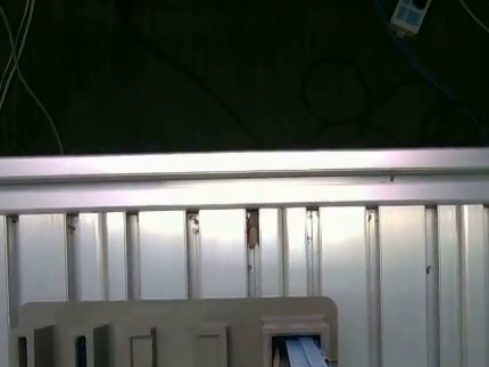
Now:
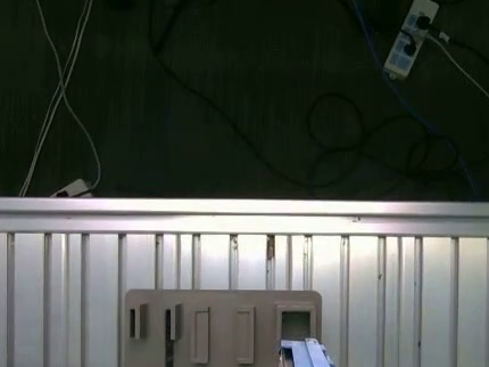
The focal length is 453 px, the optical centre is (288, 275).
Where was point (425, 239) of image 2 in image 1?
out of view
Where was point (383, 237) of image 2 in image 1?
[433, 207]
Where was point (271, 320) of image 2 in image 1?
[255, 348]
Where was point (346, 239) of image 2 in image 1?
[373, 212]
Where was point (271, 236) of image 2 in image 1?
[252, 210]
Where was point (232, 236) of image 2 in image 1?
[190, 213]
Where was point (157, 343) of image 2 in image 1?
out of view
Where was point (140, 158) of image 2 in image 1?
[109, 140]
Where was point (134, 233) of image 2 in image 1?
[32, 212]
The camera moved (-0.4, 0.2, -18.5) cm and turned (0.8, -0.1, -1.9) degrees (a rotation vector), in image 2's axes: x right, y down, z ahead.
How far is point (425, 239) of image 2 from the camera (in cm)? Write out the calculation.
Match in image 1: out of view, so can't triangulate
Depth by eye ≈ 48.8 cm
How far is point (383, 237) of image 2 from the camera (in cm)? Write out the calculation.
Match in image 1: (433, 207)
Lens distortion: small
Without the rotation = (433, 207) rotated by (-0.8, 0.1, 1.9) degrees = (436, 218)
Parallax in x = 436 - 383 = 53 px
Pixels from centre = 436 - 288 = 148 px
Depth = (focal length × move right - pixels from centre × move ahead) / parallax = (453 × (-0.4) - 148 × (-18.5)) / 53 = (-181.2 - (-2738)) / 53 = 2556.8 / 53 = 48.2 cm
